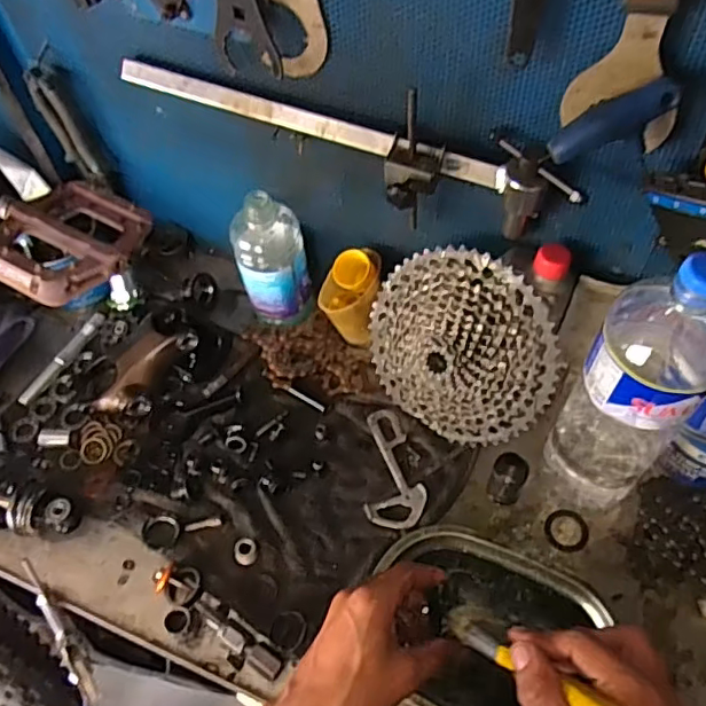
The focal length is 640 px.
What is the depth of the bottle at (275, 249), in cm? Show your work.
Endpoints: (254, 190), (288, 324)
Real span ≈ 15.1 cm
Span in pixels = sqrt((288 - 254)^2 + (324 - 190)^2) = 138 px
Distance from the camera = focal length * real span / span in pixels = 640 * 15.1 / 138 = 70.0 cm
